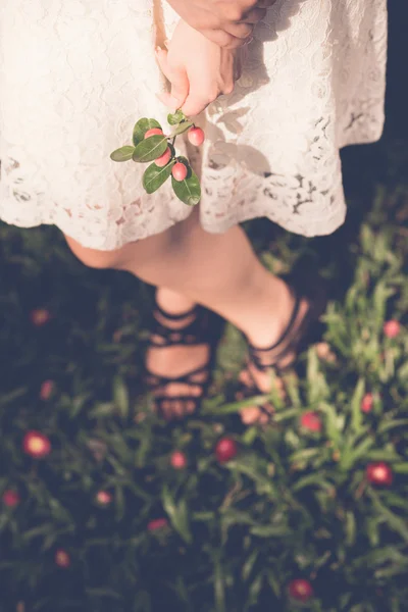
**Question:** What's the z-distance of the branch of berries from the camera? I need it in m. Just the number.
**Answer:** 0.92

**Question:** Tell me how wide the branch of berries is. I need it in m. Just the number.
**Answer:** 0.10

**Question:** What's the grasp width for the black sandal located at (285,342)? I need it in m. Just the number.
**Answer:** 0.09

